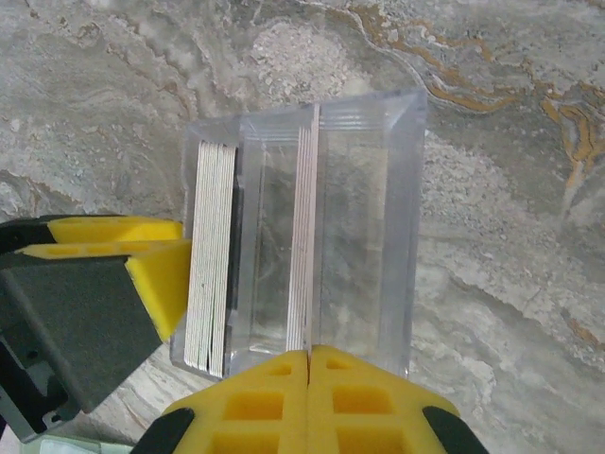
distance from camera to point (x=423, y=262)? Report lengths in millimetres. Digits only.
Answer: 160
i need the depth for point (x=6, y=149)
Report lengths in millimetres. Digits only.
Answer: 280
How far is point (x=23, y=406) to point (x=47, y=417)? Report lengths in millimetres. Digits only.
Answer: 9
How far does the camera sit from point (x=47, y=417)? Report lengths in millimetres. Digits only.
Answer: 128
